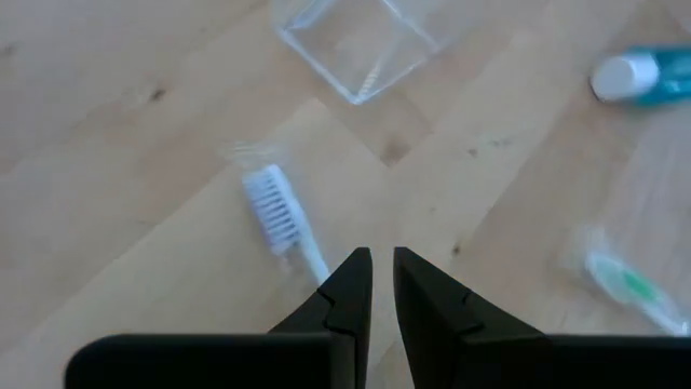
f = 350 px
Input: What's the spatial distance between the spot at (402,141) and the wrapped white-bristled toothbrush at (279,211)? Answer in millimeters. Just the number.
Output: 65
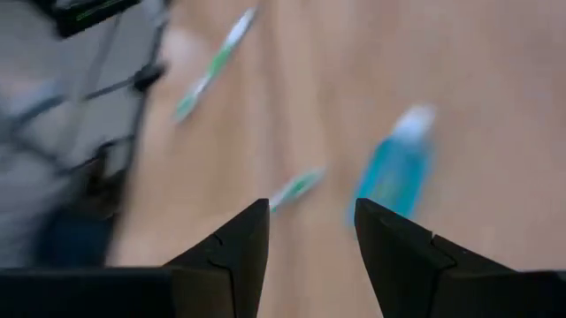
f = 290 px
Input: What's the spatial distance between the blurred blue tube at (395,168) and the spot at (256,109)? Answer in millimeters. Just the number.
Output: 157
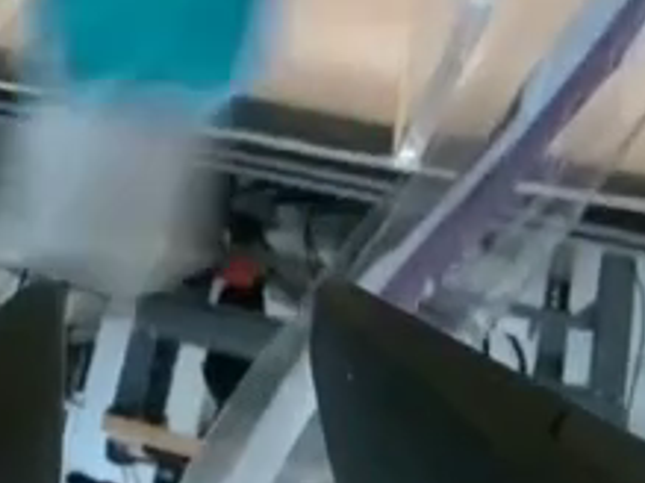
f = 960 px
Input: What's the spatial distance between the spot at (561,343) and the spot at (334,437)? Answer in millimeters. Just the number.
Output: 2891
